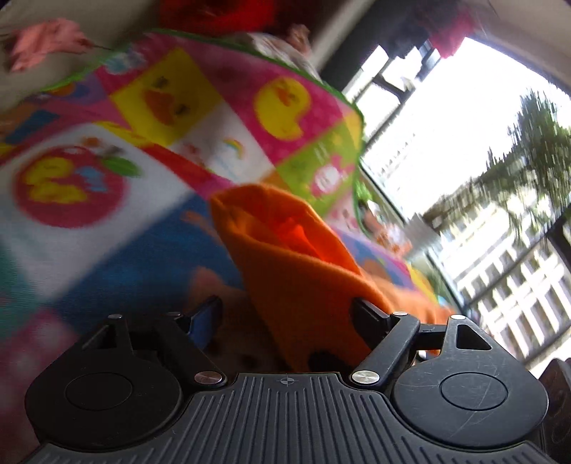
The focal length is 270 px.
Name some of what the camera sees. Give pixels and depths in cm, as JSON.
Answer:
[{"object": "orange fleece garment", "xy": [296, 275], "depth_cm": 14.5}, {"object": "colourful play mat", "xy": [171, 100], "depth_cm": 47.7}]

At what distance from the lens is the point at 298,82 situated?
0.479 meters

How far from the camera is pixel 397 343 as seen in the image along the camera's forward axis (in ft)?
0.251

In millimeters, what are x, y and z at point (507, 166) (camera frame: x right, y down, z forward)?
(1510, -472, 1308)

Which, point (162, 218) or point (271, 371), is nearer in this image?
point (271, 371)

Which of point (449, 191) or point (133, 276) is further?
point (449, 191)

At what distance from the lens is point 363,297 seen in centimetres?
13.5

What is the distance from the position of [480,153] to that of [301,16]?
1838 millimetres

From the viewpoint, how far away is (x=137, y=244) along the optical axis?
0.654 ft

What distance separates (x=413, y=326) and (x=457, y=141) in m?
2.609

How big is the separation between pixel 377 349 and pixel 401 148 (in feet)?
9.326

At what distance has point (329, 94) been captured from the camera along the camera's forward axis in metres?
0.510

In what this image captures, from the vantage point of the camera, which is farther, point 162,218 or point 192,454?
point 162,218

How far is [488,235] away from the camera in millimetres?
1655

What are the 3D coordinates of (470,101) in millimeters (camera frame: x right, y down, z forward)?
(1735, -1256, 1824)

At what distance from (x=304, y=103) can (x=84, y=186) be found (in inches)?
17.56

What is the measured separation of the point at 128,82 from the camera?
443 mm

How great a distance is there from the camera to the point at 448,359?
63 millimetres
